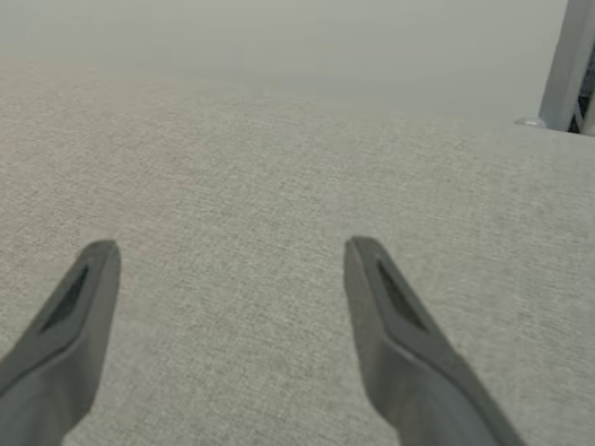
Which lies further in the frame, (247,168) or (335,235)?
(247,168)

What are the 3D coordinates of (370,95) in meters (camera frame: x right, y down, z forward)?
(0.086, -0.154, 0.685)

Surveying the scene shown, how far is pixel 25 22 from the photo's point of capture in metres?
0.81

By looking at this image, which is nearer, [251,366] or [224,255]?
[251,366]

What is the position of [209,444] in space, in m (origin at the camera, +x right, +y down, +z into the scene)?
(-0.028, 0.069, 0.173)

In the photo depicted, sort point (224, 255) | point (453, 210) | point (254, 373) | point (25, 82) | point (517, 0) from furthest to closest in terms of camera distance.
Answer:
1. point (517, 0)
2. point (25, 82)
3. point (453, 210)
4. point (224, 255)
5. point (254, 373)

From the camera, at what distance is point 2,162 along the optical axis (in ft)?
1.01

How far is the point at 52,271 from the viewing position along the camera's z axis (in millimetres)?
232

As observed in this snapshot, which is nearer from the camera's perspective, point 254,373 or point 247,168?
point 254,373

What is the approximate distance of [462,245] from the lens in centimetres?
25.1

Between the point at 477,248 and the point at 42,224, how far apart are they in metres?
0.20

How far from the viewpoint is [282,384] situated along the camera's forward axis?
19.0 cm

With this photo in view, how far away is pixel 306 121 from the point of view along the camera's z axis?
36.1 cm

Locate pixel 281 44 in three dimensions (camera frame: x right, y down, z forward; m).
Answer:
(-0.021, -0.221, 0.688)

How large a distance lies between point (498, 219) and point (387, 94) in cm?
43.5

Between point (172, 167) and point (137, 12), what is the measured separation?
0.52m

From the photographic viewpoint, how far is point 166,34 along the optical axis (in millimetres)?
738

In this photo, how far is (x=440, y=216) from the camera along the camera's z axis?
0.27 metres

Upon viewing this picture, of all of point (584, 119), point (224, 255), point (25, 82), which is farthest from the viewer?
point (584, 119)

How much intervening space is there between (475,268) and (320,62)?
498 millimetres

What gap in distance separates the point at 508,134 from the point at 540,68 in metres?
0.30

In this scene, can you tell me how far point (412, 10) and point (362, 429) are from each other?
0.53 metres

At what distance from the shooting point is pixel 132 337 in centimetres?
20.4
